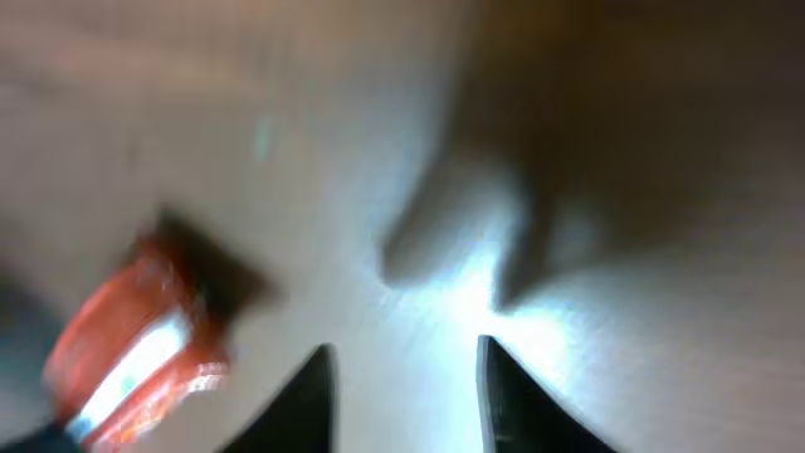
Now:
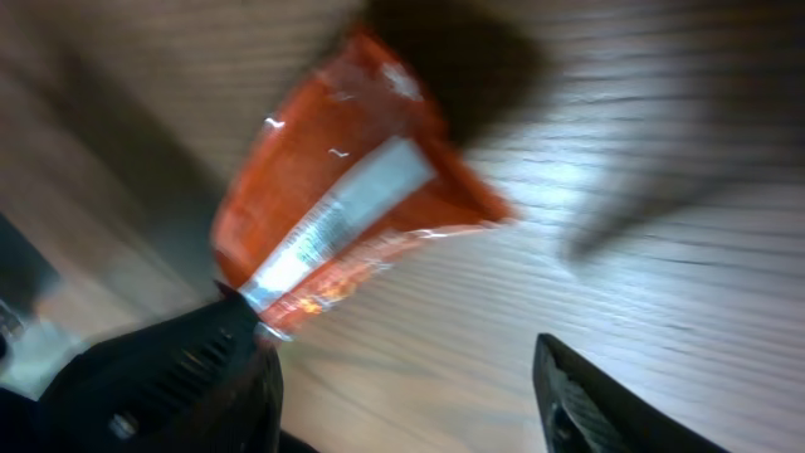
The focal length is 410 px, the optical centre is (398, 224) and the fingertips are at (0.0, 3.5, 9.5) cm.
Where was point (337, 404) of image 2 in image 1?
out of view
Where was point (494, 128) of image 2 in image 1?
[244, 311]
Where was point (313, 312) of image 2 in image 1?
[130, 428]
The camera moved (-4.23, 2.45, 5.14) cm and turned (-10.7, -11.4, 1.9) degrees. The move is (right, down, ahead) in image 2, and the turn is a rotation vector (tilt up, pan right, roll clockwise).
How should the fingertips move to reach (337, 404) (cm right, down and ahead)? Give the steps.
Same point in image 1: out of view, so can't triangulate
Depth by eye ~ 24.5 cm
Right of the camera = (x - centre x) * depth / focal length = (337 - 398) * 24.5 / 410 = -3.6 cm
Down from the camera = (y - centre y) * depth / focal length = (404 - 224) * 24.5 / 410 = 10.8 cm
From the fingertips = (right, down, depth) - fingertips = (-3.6, 10.8, 24.5) - (0.0, 3.5, 9.5) = (-3.6, 7.3, 15.0) cm
Would closing now pinch that exact spot? no
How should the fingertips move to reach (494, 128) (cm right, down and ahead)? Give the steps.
Same point in image 1: (244, 311)
Lens distortion: small
With the camera's turn undone = (244, 311) rotated by (10.7, 11.4, -1.9) degrees = (336, 234)
Disparity in x = 336 - 494 = -158 px
Pixels from centre = 336 - 398 = -62 px
Depth = (focal length * move right - pixels from centre * move ahead) / disparity = (410 * (-4.23) - (-62) * 5.14) / (-158) = (-1734.3 - (-318.68)) / (-158) = -1415.62 / (-158) = 9.0 cm
Right of the camera = (x - centre x) * depth / focal length = (494 - 398) * 9.0 / 410 = 2.1 cm
Down from the camera = (y - centre y) * depth / focal length = (128 - 224) * 9.0 / 410 = -2.1 cm
From the fingertips = (right, down, depth) - fingertips = (2.1, -2.1, 9.0) - (0.0, 3.5, 9.5) = (2.1, -5.6, -0.5) cm
Would closing now pinch that exact spot? no
